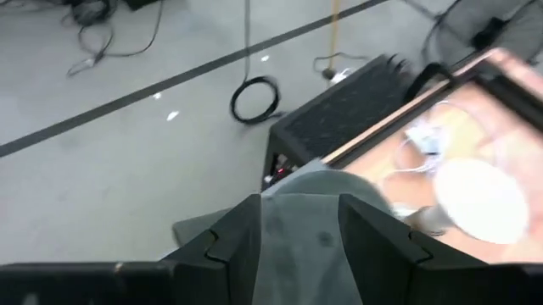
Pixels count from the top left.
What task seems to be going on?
Unclear; perhaps handling a grey object.
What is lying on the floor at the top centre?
It is a coiled black cable.
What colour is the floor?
Light grey.
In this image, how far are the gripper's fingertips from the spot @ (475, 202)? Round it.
About 26 cm.
